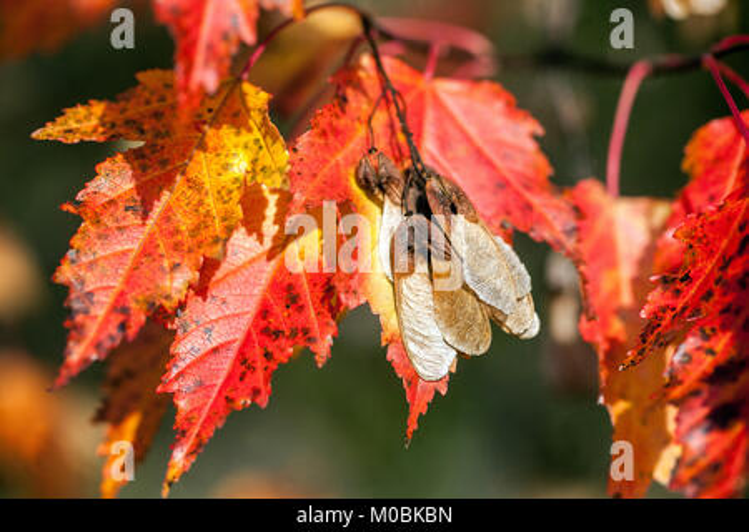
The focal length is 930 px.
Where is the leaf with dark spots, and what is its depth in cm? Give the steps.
Position in the image: (155, 203)
Endpoints: (59, 383), (228, 83)
Span in the image = √((228 − 59)² + (383 − 83)²) = 344 px
Actual span ≈ 4.9 cm
Depth = focal length × actual span / span in the image = 930 × 4.9 / 344 = 13.2 cm
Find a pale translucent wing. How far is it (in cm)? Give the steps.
Position in the image: (421, 323)
Endpoints: (413, 255), (435, 379)
Span in the image = √((435 − 413)² + (379 − 255)²) = 126 px
Actual span ≈ 1.7 cm
Depth = focal length × actual span / span in the image = 930 × 1.7 / 126 = 12.5 cm
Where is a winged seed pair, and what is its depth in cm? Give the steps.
Position in the image: (443, 268)
Endpoints: (380, 152), (486, 349)
Span in the image = √((486 − 380)² + (349 − 152)²) = 224 px
Actual span ≈ 3.2 cm
Depth = focal length × actual span / span in the image = 930 × 3.2 / 224 = 13.3 cm
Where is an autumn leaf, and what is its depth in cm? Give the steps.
Position in the image: (453, 150)
Endpoints: (337, 83), (570, 253)
Span in the image = √((570 − 337)² + (253 − 83)²) = 288 px
Actual span ≈ 4.5 cm
Depth = focal length × actual span / span in the image = 930 × 4.5 / 288 = 14.5 cm
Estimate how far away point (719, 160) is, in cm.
14.8
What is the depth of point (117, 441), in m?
0.17
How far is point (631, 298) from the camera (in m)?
0.16
